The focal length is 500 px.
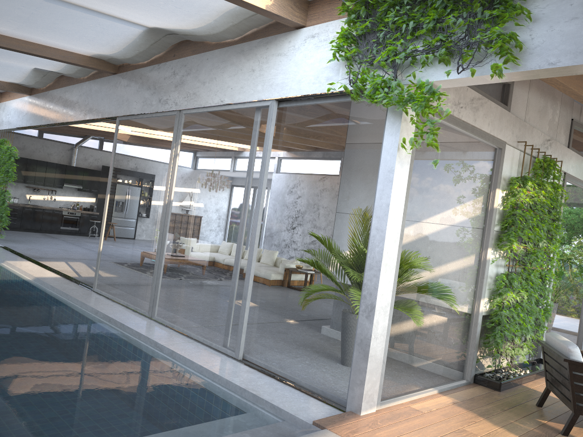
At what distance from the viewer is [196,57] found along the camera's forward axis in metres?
6.37

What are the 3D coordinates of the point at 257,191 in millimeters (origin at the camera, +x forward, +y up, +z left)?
(5278, 283, 354)

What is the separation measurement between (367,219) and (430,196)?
27.4 inches

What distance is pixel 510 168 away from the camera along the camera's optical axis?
5.71m

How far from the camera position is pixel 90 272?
9586 millimetres

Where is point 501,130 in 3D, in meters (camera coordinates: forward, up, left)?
(5.37, 0.94, -2.23)

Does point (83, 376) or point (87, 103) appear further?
point (87, 103)

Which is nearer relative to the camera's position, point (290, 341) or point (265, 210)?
point (290, 341)

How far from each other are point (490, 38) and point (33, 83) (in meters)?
9.61

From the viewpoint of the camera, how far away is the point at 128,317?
6.43 meters

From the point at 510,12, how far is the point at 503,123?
2126mm

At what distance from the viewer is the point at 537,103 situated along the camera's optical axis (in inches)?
239

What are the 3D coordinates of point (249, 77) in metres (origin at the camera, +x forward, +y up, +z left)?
(5.56, 1.55, 0.46)

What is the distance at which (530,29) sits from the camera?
3.41 m

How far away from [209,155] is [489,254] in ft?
11.0

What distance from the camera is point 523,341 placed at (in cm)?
615

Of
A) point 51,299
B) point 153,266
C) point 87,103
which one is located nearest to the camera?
point 153,266

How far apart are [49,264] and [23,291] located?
263 cm

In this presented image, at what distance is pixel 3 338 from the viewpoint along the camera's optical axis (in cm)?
508

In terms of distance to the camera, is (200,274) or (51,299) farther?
(51,299)

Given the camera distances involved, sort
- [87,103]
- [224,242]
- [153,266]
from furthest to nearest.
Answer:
1. [87,103]
2. [153,266]
3. [224,242]

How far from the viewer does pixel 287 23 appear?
4.97 m

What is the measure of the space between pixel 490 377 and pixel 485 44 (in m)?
3.62
